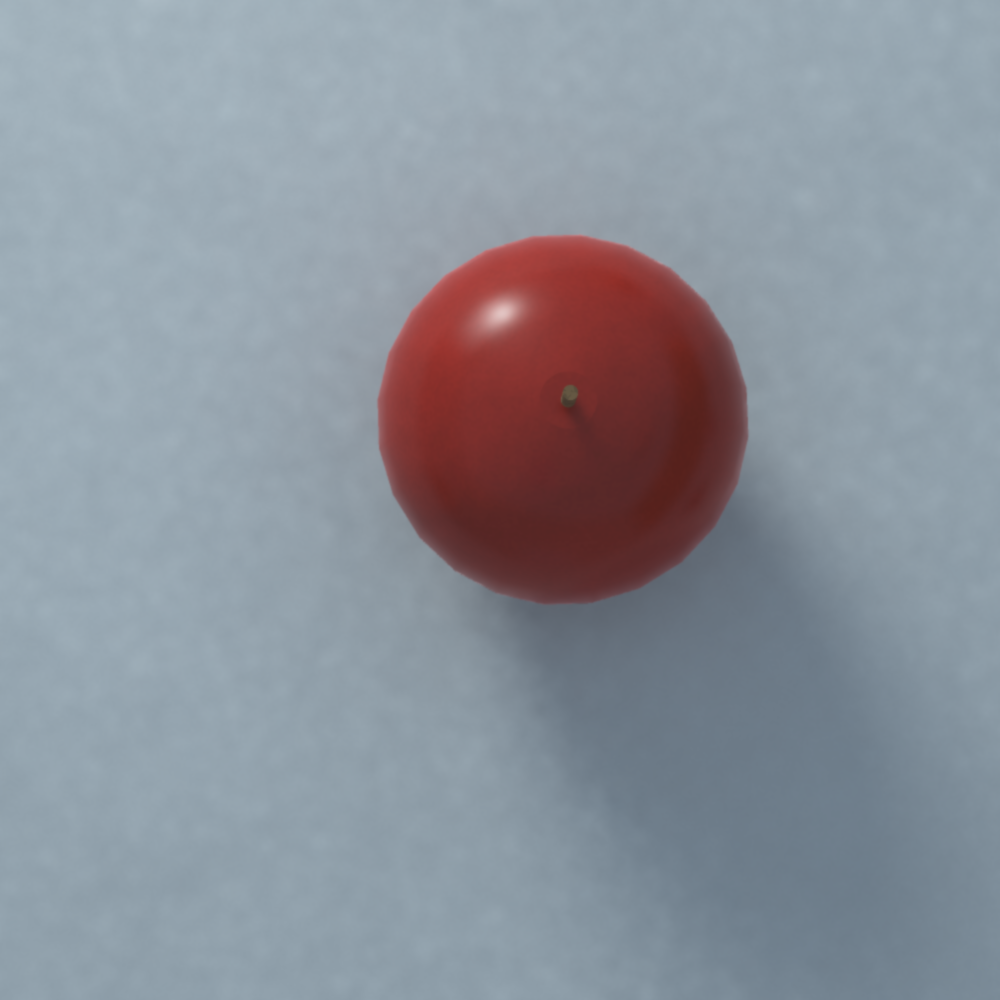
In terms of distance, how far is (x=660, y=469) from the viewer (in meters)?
0.352

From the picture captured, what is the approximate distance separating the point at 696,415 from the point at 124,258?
0.128 metres

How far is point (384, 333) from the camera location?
0.412 metres

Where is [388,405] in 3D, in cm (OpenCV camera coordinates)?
(-2.0, -1.7, 36.7)

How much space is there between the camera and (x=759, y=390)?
411mm

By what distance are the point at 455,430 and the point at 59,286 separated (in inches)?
4.11

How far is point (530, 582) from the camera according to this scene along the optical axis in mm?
364

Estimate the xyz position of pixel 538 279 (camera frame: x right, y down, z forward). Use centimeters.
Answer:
(0.7, -3.8, 35.6)

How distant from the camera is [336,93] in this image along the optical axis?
1.363 feet

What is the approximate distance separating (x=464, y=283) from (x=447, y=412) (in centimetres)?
2.5

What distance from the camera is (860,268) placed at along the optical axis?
0.413 m

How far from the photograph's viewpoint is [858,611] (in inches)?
16.07

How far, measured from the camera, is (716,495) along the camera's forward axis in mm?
365

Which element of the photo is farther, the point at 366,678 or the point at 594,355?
the point at 366,678

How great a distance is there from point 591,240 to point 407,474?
5.3 cm

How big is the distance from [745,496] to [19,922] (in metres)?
0.165

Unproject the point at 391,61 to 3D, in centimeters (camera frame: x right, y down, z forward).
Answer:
(-2.2, -8.8, 41.6)

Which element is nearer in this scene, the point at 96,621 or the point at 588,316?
the point at 588,316

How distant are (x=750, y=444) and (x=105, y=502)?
12.8cm

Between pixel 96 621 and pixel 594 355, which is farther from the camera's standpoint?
pixel 96 621

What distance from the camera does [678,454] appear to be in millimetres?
353
